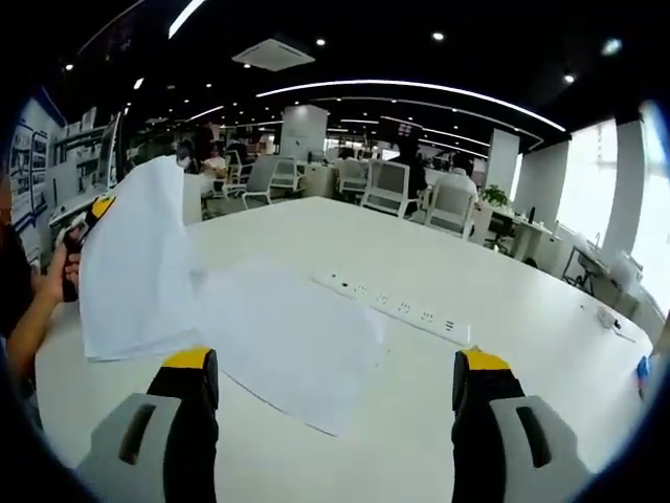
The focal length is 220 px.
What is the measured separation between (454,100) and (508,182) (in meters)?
2.36

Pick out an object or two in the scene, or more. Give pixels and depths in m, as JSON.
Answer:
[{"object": "white table", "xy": [503, 304], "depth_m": 0.381}, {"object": "power strip", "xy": [393, 304], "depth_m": 0.362}]

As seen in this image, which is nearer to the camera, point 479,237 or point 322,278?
point 322,278

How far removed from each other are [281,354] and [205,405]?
7.26 inches

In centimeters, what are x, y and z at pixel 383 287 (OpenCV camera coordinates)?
(9.1, 6.3, 40.7)

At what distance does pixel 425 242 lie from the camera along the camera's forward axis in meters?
0.67

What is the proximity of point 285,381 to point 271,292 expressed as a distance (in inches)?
6.75

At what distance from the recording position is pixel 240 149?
3.65 meters

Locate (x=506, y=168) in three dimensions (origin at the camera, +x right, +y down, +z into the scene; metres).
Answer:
(4.150, -2.099, 3.857)

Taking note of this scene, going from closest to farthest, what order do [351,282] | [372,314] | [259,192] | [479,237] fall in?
[372,314], [351,282], [259,192], [479,237]

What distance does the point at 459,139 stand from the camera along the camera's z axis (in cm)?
453.7

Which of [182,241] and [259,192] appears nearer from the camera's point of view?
[182,241]

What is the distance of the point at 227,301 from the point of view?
0.31 meters

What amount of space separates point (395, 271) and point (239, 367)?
36.3 cm

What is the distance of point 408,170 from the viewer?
1846 mm

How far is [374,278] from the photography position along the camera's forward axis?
43.6 cm

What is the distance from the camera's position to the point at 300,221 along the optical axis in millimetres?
701

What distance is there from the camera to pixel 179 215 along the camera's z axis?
250 millimetres
